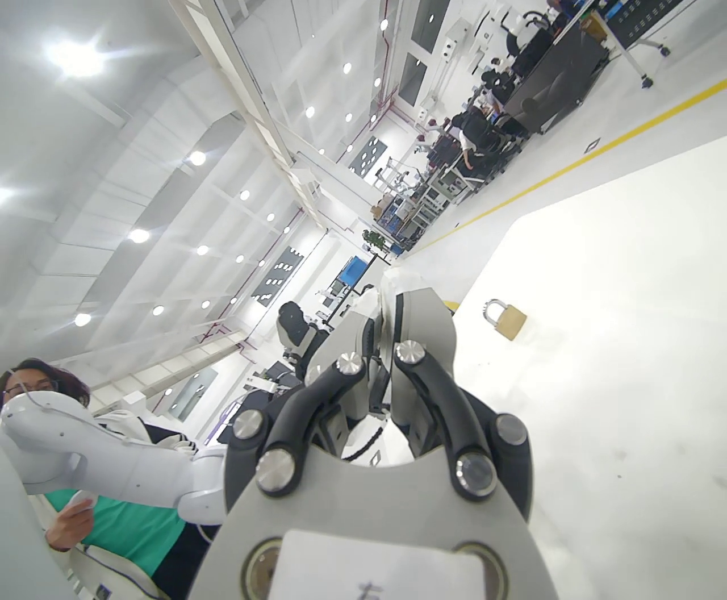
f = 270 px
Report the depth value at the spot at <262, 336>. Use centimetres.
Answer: It's about 724.6cm away.
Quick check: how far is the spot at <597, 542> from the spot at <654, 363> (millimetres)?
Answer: It's about 145mm.
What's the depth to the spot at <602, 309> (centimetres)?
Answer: 29.3cm, roughly.
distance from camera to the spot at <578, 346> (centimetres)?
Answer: Depth: 29.6cm.
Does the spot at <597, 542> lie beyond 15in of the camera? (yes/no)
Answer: no
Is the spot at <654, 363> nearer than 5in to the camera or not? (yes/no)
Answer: no
